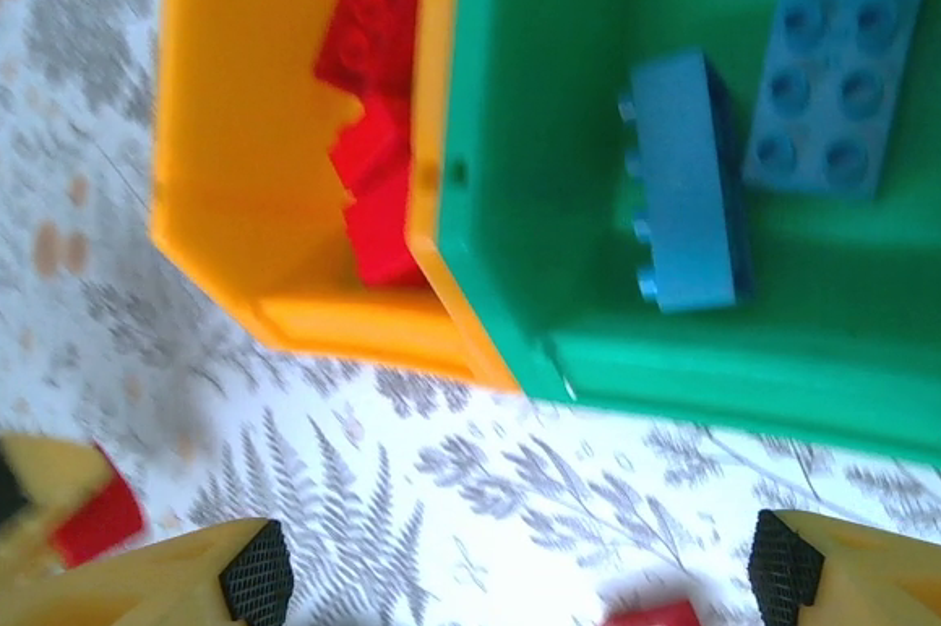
vertical aim offset for the green bin at column 524, row 124, gripper frame (cm; use signs: + is down):
-4.6
the green bin at column 524, row 124 along-axis offset from fingertips (cm):
8.5
